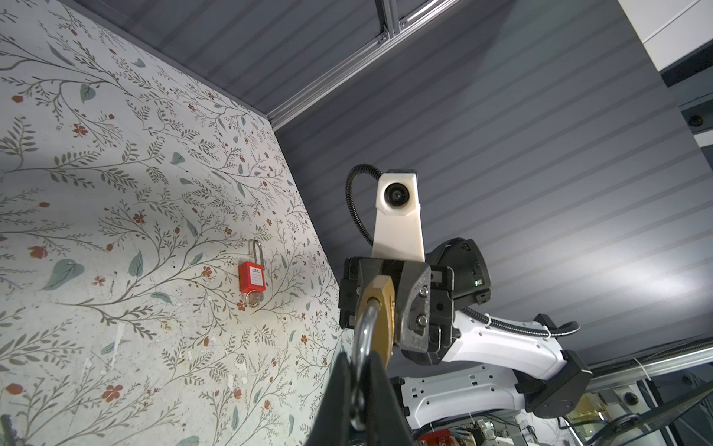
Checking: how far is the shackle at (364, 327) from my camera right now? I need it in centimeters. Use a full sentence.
Relative to the camera, the shackle at (364, 327) sits at a depth of 9.6 cm.
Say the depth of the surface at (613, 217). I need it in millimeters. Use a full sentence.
The camera sees the surface at (613, 217) at a depth of 623 mm.
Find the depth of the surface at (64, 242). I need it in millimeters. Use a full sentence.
The surface at (64, 242) lies at roughly 246 mm from the camera.
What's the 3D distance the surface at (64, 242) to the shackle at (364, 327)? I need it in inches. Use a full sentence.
The distance of the surface at (64, 242) from the shackle at (364, 327) is about 12.9 in.
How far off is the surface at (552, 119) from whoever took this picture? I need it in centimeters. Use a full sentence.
The surface at (552, 119) sits 64.8 cm from the camera.
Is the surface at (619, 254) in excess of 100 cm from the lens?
no
